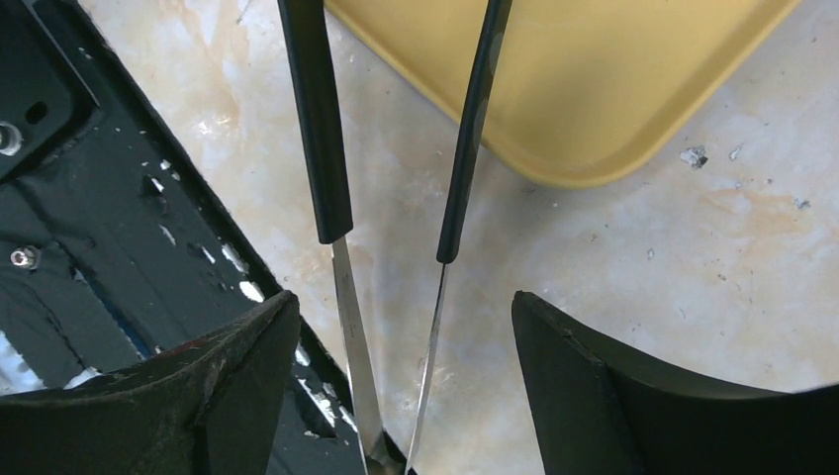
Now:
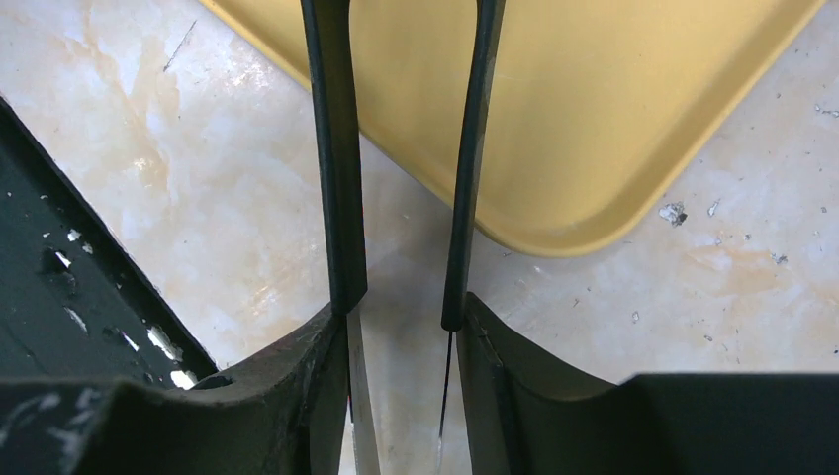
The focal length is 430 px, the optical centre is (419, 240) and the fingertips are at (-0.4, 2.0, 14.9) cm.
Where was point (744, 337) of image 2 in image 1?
[759, 278]
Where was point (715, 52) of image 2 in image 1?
out of view
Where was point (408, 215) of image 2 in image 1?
[441, 151]
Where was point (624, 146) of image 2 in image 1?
[646, 90]
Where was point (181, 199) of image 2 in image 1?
[250, 135]
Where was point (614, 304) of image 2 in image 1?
[631, 241]
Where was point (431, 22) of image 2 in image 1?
out of view
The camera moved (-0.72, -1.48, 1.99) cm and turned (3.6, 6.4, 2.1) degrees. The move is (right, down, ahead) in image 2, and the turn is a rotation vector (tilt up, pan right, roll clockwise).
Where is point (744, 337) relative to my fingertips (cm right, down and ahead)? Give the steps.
Match in image 1: (759, 278)
Lens distortion: small
With the camera's turn undone = (759, 278) rotated by (-3.6, -6.4, -2.1) degrees = (690, 291)
Shift in x = 690 - 744 = -54 px
Pixels from centre = 690 - 419 = 271 px
Depth = (focal length * move right - pixels from centre * move ahead) / shift = (430 * (-0.72) - 271 * 1.99) / (-54) = (-309.6 - 539.29) / (-54) = -848.89 / (-54) = 15.7 cm
Right of the camera ≈ 12.1 cm
Down from the camera ≈ 3.6 cm
Offset = (right, down, depth) - fingertips = (12.1, 3.6, 15.7) - (-0.4, 2.0, 14.9) = (12.5, 1.6, 0.8) cm
Between the fingers? no
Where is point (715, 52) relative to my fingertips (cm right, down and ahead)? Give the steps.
Match in image 1: out of view, so can't triangulate
Depth by eye ≈ 13.7 cm
Right of the camera ≈ 9.6 cm
Down from the camera ≈ -6.1 cm
Offset = (right, down, depth) - fingertips = (9.6, -6.1, 13.7) - (-0.4, 2.0, 14.9) = (10.0, -8.1, -1.2) cm
Between the fingers? no
